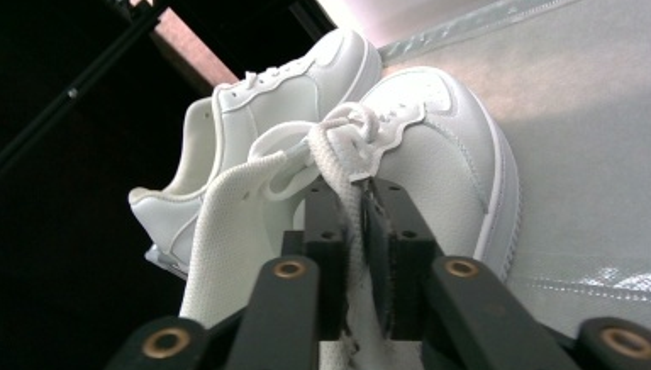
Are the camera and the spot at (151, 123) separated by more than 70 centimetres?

yes

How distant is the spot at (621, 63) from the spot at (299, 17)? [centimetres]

It comes to 126.7 centimetres.

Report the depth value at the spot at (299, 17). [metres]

1.321 metres or so.

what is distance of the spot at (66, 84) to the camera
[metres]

Close to 1.066 metres.

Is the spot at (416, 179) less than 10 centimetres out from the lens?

no

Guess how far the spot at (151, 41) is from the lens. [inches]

The camera is 50.2 inches from the spot at (151, 41).

